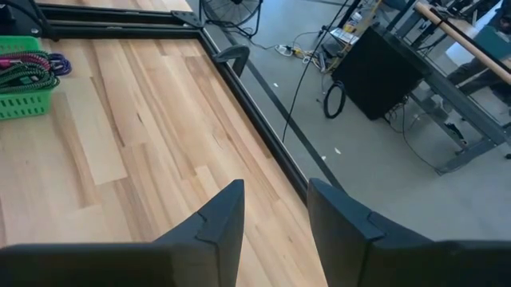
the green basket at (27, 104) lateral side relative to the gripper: left
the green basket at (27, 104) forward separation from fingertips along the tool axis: 24 centimeters
